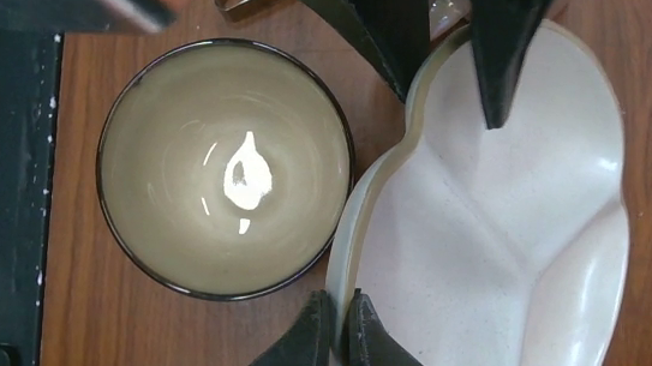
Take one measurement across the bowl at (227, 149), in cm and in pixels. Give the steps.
Real size ~ 12.7 cm
Edges: (177, 291), (268, 47)
Size in pixels = sqrt((268 - 177)**2 + (291 - 47)**2) = 260 px
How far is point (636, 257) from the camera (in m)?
0.282
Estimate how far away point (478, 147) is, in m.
0.186
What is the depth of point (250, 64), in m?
0.239
